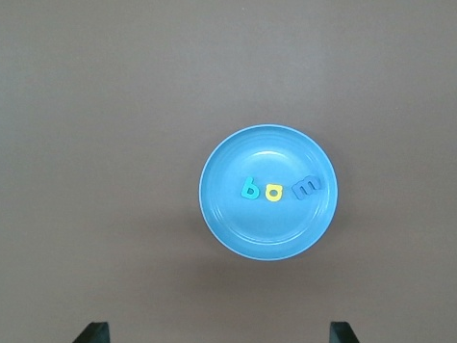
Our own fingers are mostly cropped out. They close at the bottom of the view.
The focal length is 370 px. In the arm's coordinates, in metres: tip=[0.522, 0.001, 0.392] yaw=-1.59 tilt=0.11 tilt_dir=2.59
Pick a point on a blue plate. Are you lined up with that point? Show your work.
Blue plate: at (267, 185)
Going straight down, the gripper lands at: (252, 183)
Gap right in the image ≈ 0.023 m
Gap up in the image ≈ -0.003 m
Image right, in the arm's axes = (cos(yaw), sin(yaw)) = (cos(-1.59), sin(-1.59)) = (-0.019, -1.000)
Image up, in the arm's axes = (-sin(yaw), cos(yaw)) = (1.000, -0.019)
Move = gap right · image right + gap up · image up = 0.023 · (-0.019, -1.000) + (-0.003) · (1.000, -0.019) = (-0.003, -0.023) m
Target = tip + move = (0.522, 0.001) + (-0.003, -0.023) = (0.519, -0.022) m
Distance to move = √((-0.003)² + (-0.023)²) = 0.023 m
Lined up (within 0.02 m)? 0.023 ≥ 0.02, so no
